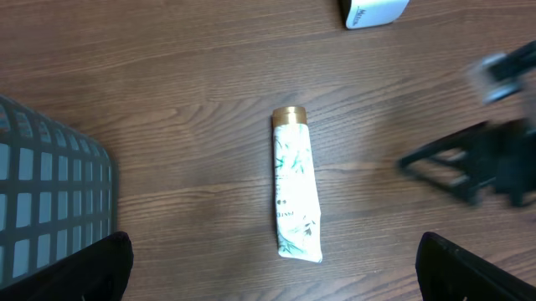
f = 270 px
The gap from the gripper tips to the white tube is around 264 millimeters.
